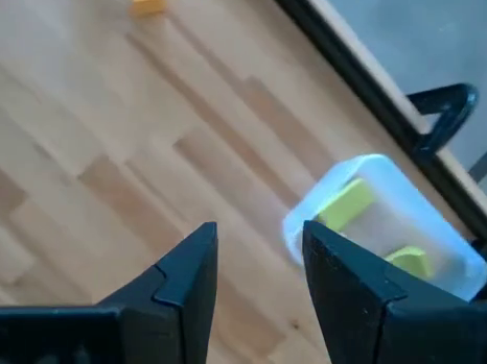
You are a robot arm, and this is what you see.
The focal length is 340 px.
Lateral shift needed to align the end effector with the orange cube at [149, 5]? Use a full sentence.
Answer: To line the gripper up with the orange cube at [149, 5], it needs to move 89 millimetres to the left.
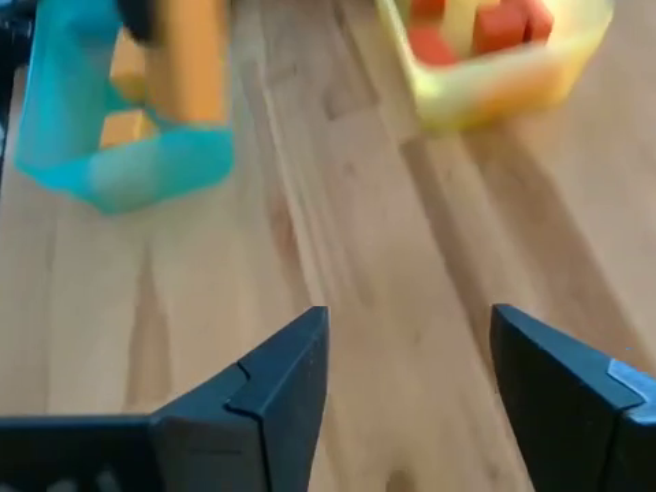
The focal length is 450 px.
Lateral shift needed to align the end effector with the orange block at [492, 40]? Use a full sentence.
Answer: To line the gripper up with the orange block at [492, 40], it needs to move 78 millimetres to the right.
